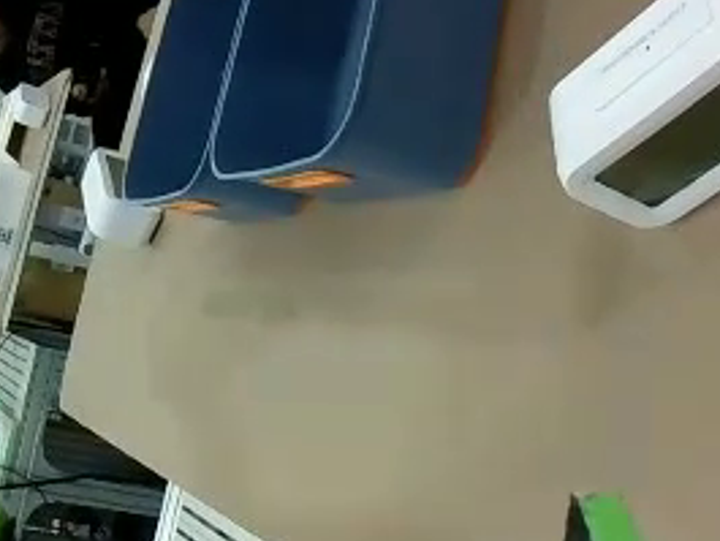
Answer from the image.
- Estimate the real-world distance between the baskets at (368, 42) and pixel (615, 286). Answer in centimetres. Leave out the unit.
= 18.5
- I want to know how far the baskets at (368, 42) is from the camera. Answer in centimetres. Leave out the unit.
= 52.0
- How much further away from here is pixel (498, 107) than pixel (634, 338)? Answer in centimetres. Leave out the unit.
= 13.0
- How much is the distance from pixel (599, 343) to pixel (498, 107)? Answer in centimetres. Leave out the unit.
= 17.4
